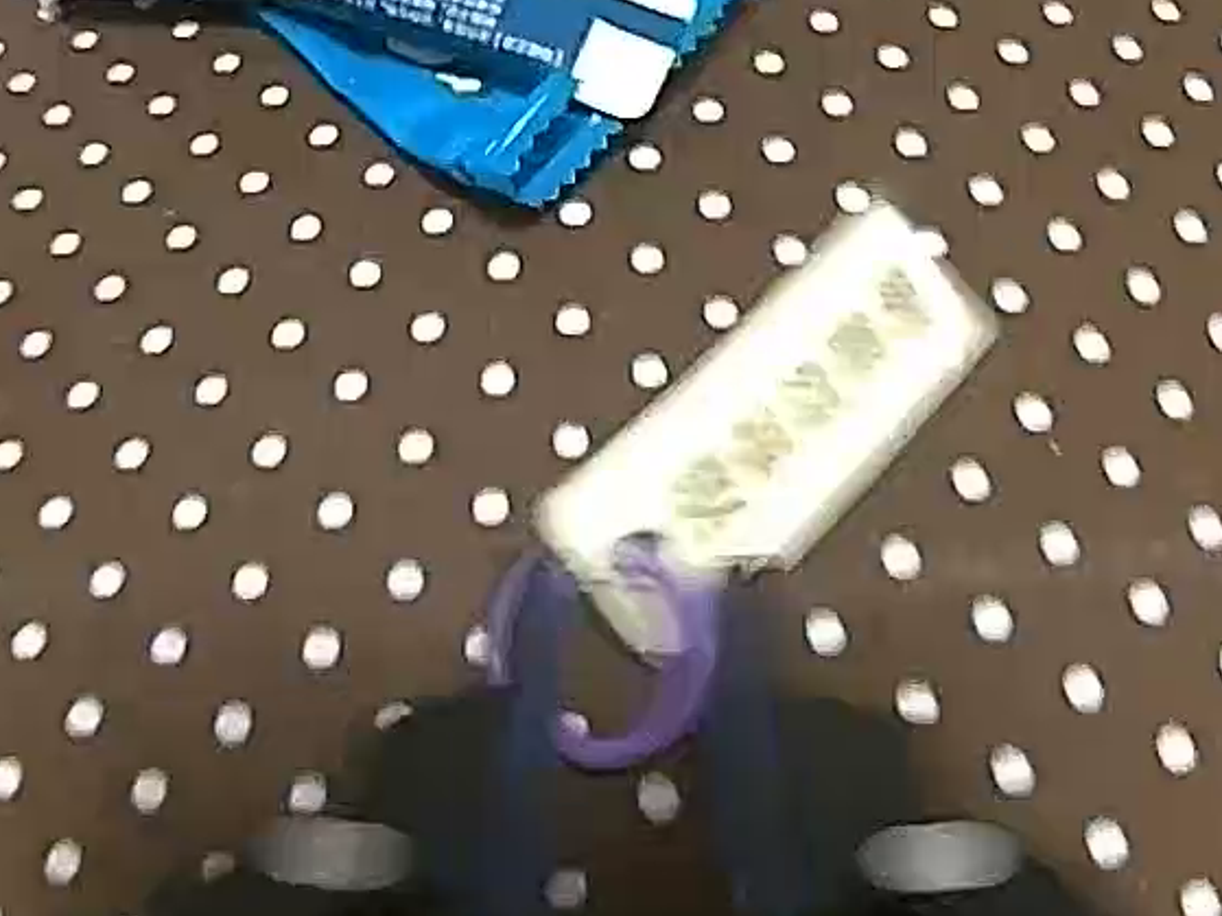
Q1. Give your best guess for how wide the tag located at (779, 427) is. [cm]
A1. 2.3 cm

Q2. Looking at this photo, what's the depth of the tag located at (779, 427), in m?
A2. 0.143 m

